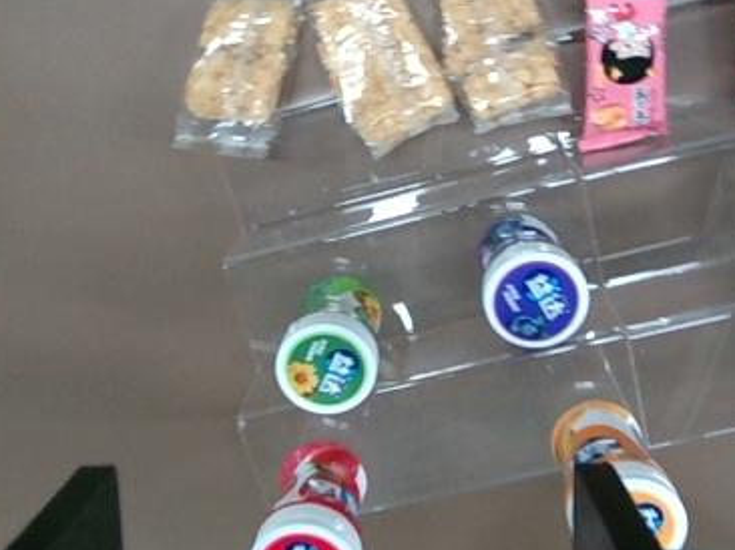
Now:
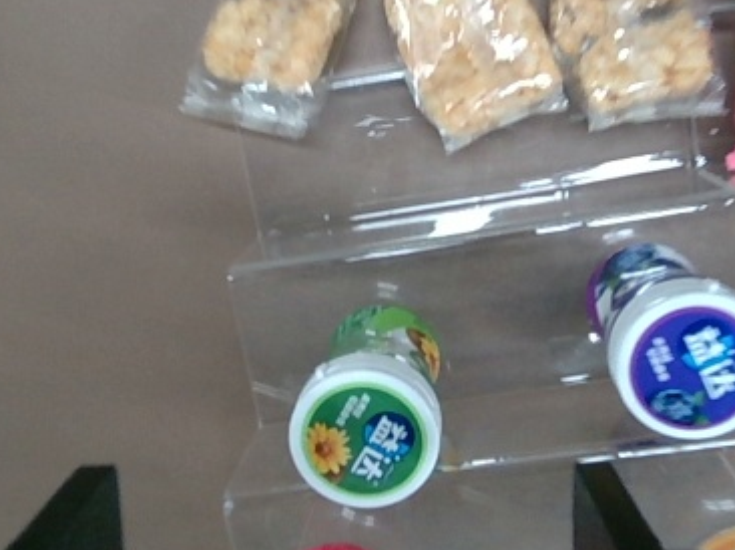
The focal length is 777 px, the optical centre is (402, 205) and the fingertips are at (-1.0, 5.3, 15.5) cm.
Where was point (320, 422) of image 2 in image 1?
[295, 360]
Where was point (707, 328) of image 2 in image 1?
[540, 274]
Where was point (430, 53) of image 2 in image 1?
[355, 84]
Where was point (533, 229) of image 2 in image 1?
[442, 210]
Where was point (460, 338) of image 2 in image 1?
[400, 292]
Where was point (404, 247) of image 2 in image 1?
[349, 232]
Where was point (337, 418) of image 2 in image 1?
[306, 356]
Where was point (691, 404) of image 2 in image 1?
[536, 325]
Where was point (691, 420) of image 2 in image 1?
[537, 335]
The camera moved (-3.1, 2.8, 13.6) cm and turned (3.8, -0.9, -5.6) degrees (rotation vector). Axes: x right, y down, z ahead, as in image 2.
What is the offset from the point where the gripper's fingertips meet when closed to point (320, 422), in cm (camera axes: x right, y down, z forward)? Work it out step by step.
Match in image 1: (295, 360)
Lens distortion: small
Corrected for the turn = (295, 360) rotated by (-3.8, 0.9, 5.6) degrees = (289, 403)
Shift in x = 289 - 320 = -31 px
Pixels from centre = 289 - 402 = -113 px
Depth = (focal length * move right - pixels from centre * move ahead) / shift = (777 * (-3.1) - (-113) * 13.6) / (-31) = (-2408.7 - (-1536.8)) / (-31) = -871.9 / (-31) = 28.1 cm
Right of the camera = (x - centre x) * depth / focal length = (320 - 402) * 28.1 / 777 = -3.0 cm
Down from the camera = (y - centre y) * depth / focal length = (422 - 205) * 28.1 / 777 = 7.8 cm
From the fingertips = (right, down, depth) - fingertips = (-3.0, 7.8, 28.1) - (-1.0, 5.3, 15.5) = (-2.0, 2.5, 12.6) cm
Between the fingers? no
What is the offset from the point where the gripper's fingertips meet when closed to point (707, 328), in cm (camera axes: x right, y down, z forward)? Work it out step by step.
Match in image 1: (540, 274)
Lens distortion: small
Corrected for the turn = (540, 274) rotated by (-3.8, 0.9, 5.6) degrees = (544, 340)
Shift in x = 544 - 707 = -163 px
Pixels from centre = 544 - 402 = 142 px
Depth = (focal length * move right - pixels from centre * move ahead) / shift = (777 * (-3.1) - 142 * 13.6) / (-163) = (-2408.7 - 1931.2) / (-163) = -4339.9 / (-163) = 26.6 cm
Right of the camera = (x - centre x) * depth / focal length = (707 - 402) * 26.6 / 777 = 10.4 cm
Down from the camera = (y - centre y) * depth / focal length = (328 - 205) * 26.6 / 777 = 4.2 cm
From the fingertips = (right, down, depth) - fingertips = (10.4, 4.2, 26.6) - (-1.0, 5.3, 15.5) = (11.4, -1.1, 11.1) cm
Between the fingers? no
